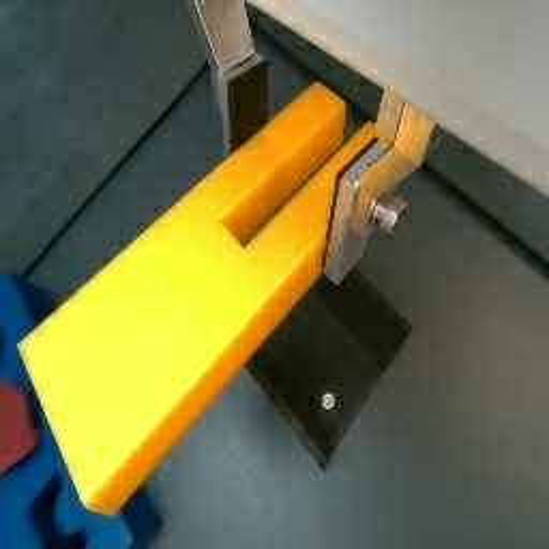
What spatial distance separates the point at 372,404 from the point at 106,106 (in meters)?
0.36

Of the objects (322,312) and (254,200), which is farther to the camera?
(322,312)

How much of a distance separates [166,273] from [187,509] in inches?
8.77

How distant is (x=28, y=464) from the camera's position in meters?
0.27

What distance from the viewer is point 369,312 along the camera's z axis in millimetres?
279

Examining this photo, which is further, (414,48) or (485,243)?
(485,243)

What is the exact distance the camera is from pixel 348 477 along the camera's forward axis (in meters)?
0.28

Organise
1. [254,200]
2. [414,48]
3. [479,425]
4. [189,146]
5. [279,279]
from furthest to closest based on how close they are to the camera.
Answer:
[189,146]
[479,425]
[254,200]
[279,279]
[414,48]

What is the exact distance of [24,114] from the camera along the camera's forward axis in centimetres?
34.0

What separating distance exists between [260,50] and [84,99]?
205mm

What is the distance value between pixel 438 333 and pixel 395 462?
9.1cm

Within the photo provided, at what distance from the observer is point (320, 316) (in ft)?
1.00

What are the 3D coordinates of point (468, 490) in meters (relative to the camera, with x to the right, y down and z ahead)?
(0.156, 0.125, 0.259)

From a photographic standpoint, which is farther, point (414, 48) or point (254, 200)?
point (254, 200)

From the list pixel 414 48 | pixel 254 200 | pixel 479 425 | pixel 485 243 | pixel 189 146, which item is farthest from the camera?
pixel 189 146

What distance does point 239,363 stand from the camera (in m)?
0.13

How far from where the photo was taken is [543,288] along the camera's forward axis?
0.29 metres

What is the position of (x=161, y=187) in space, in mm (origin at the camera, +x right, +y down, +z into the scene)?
(-120, -75, 378)

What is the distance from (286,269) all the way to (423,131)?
0.187 feet

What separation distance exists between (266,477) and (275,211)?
19.5 centimetres

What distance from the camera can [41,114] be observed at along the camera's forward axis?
34.6cm

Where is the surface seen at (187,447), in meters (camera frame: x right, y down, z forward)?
(-0.072, 0.115, 0.300)

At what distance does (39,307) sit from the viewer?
328 mm
